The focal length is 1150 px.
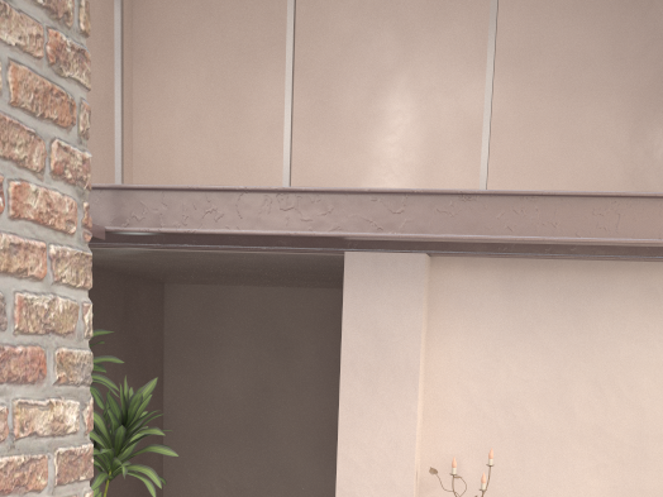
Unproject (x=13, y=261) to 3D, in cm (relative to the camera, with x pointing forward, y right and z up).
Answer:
(175, -46, -2)

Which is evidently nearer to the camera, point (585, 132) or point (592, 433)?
point (592, 433)

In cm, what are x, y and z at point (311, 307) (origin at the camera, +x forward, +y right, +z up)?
(854, -14, -42)

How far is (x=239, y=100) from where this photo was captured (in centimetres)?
818

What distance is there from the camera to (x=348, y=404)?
5.78 metres

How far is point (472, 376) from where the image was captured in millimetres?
5839

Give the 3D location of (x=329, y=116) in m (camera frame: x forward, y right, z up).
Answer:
(8.03, -0.01, 0.80)

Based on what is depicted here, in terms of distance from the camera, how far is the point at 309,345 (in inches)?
335

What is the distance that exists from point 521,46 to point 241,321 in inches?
104

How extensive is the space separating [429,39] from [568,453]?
3205 mm

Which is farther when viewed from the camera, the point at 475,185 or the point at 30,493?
the point at 475,185

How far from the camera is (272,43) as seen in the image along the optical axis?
8.16 m

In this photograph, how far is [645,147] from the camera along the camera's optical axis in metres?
7.56

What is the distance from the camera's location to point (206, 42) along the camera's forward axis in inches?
325

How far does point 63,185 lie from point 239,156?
245 inches

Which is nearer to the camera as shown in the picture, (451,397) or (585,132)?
(451,397)

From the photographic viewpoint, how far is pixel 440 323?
590 cm

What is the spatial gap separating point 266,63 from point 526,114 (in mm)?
1722

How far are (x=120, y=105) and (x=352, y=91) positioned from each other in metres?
2.65

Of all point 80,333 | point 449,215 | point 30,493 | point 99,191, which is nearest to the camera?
point 30,493

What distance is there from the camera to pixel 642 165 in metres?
7.56

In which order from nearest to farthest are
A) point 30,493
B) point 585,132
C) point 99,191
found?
point 30,493 < point 99,191 < point 585,132

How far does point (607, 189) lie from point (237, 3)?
2669 millimetres
